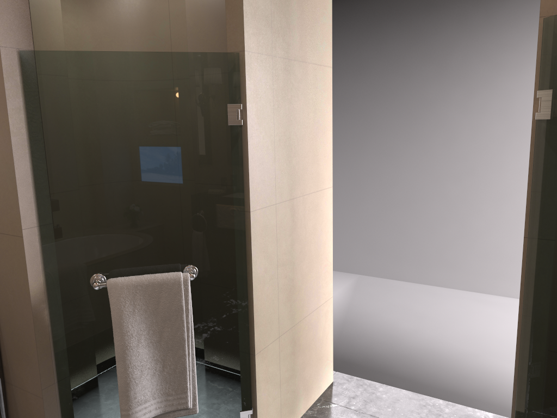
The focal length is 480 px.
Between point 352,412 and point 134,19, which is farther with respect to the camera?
point 134,19

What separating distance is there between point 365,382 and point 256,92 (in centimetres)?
184

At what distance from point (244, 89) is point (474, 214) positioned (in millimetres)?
2953

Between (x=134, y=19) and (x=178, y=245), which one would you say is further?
(x=178, y=245)

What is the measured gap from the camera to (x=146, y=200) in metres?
5.06

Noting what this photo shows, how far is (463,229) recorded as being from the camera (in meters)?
4.23

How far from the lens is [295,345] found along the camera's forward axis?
241 cm

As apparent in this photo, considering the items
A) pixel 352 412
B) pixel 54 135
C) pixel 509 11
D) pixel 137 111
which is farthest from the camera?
pixel 137 111

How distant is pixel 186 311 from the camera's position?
1903 mm

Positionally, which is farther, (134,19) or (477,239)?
(477,239)

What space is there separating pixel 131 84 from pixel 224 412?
137 inches

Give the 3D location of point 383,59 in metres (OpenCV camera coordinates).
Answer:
(0.95, -1.34, 4.34)

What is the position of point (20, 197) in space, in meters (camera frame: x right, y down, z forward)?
(-0.92, -0.04, 1.73)

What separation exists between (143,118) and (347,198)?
7.63ft

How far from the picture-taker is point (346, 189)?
15.5 ft

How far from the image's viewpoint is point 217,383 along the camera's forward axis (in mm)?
4798

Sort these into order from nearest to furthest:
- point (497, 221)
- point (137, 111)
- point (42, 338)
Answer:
point (42, 338) → point (497, 221) → point (137, 111)

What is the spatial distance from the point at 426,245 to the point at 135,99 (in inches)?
131

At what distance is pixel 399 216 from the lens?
177 inches

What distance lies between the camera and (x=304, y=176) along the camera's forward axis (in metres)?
2.36

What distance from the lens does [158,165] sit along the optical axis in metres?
5.17

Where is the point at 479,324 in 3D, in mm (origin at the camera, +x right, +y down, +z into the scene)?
(1505, 862, 3613)

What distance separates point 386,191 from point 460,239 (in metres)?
0.79
